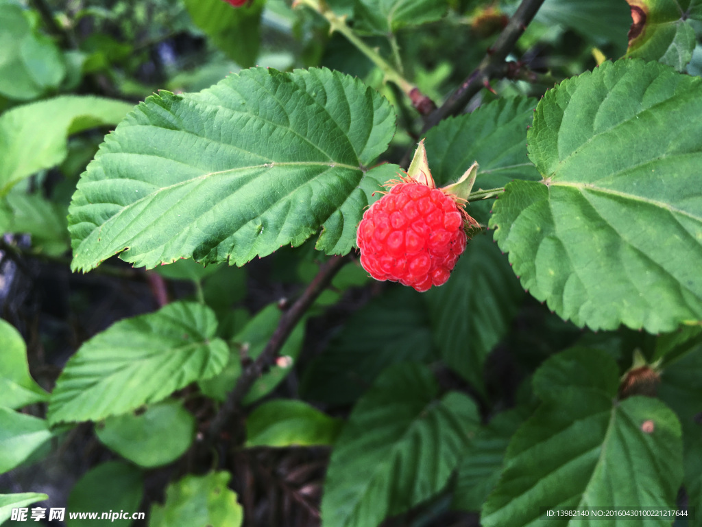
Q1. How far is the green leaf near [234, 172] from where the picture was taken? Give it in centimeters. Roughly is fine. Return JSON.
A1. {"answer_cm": 9}

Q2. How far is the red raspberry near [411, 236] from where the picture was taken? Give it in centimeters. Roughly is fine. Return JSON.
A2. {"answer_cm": 8}

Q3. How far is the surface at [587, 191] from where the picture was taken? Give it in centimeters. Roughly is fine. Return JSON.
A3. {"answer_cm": 8}

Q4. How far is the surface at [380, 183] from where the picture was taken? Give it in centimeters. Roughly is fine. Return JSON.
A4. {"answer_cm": 9}

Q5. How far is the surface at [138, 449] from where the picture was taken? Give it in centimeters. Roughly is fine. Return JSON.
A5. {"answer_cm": 12}

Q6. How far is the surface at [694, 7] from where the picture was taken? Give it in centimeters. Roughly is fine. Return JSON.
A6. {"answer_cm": 9}

